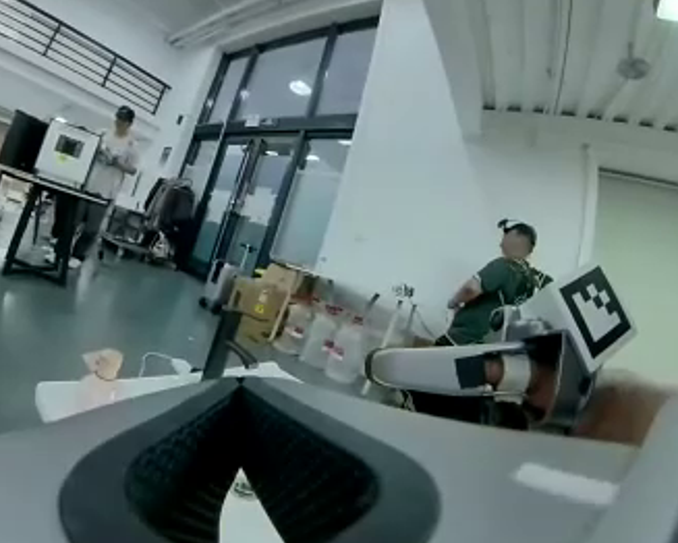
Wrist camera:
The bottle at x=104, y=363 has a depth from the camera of 0.32 m.
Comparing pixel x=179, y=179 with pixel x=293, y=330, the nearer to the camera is pixel x=293, y=330.
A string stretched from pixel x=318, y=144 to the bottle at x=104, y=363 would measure 4.02 m.
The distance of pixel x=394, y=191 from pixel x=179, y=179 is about 3.49 m.
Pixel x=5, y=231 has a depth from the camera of 2.10 m.
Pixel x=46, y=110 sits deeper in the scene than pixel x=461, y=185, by 0.63 m.
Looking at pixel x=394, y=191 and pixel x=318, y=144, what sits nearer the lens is pixel x=394, y=191.
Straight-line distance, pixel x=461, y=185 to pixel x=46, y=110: 6.48 m.
